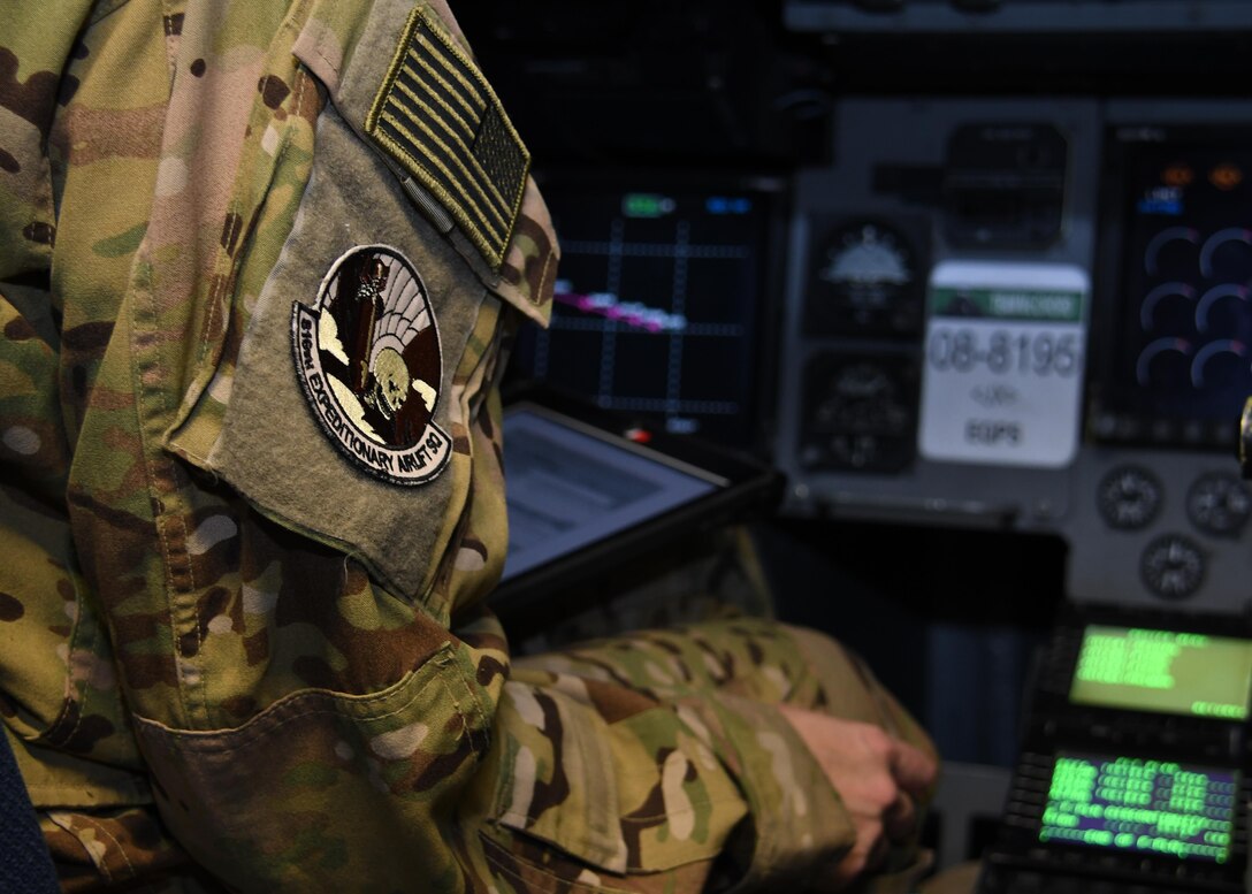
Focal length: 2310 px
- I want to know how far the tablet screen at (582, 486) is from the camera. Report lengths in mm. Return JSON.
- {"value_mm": 1272}
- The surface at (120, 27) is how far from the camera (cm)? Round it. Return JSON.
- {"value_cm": 79}
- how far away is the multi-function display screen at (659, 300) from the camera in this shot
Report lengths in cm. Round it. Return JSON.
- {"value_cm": 172}
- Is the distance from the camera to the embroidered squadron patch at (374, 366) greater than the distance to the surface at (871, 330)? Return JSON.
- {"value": false}
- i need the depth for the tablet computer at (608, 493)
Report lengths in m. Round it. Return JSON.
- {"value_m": 1.26}
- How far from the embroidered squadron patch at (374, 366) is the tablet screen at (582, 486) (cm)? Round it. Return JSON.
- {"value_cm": 49}
